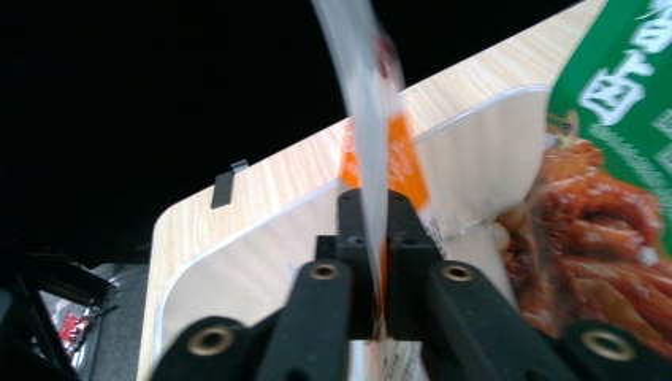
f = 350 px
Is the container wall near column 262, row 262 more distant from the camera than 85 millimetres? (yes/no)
yes
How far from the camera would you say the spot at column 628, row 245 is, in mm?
about 121 millimetres
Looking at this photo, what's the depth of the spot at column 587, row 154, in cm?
about 14.6 centimetres
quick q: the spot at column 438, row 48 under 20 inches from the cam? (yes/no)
no
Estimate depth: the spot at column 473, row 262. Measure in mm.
about 224 millimetres
